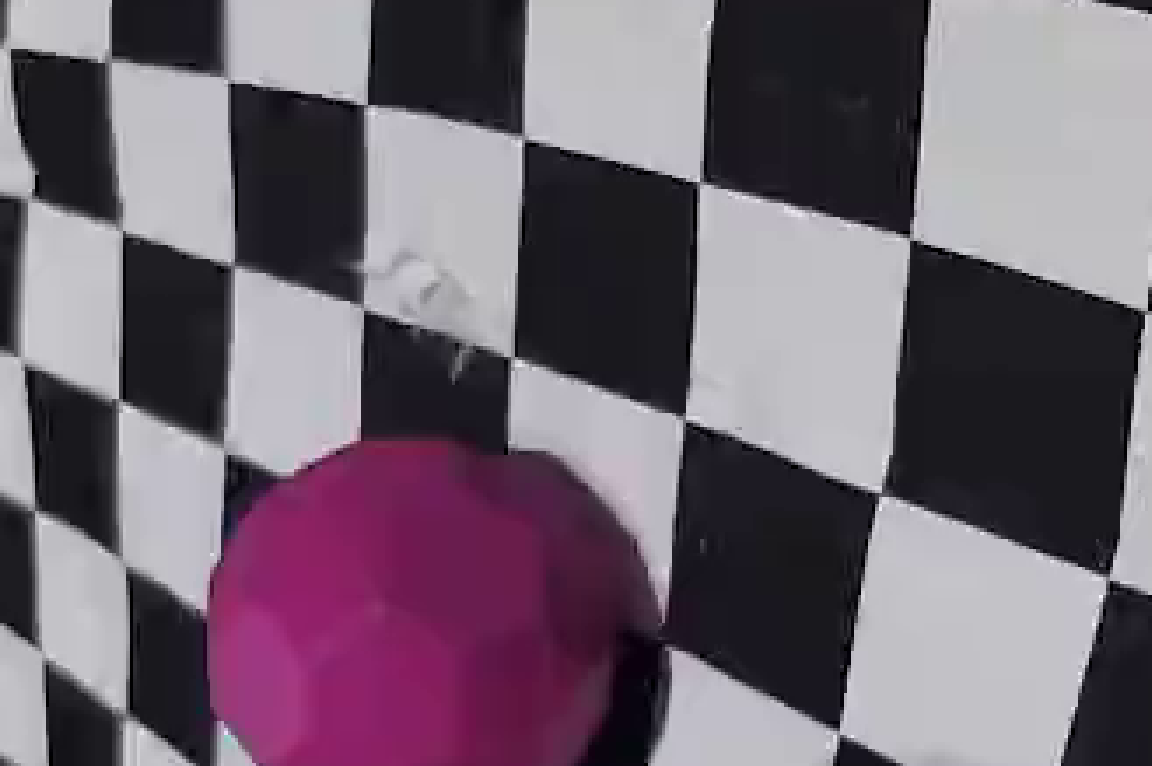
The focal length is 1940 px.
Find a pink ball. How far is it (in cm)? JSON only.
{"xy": [421, 638], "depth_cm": 14.5}
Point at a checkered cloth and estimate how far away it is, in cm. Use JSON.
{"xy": [954, 239], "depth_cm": 13.1}
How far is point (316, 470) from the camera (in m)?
0.156
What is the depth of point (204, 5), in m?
0.187
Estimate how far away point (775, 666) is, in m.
0.154
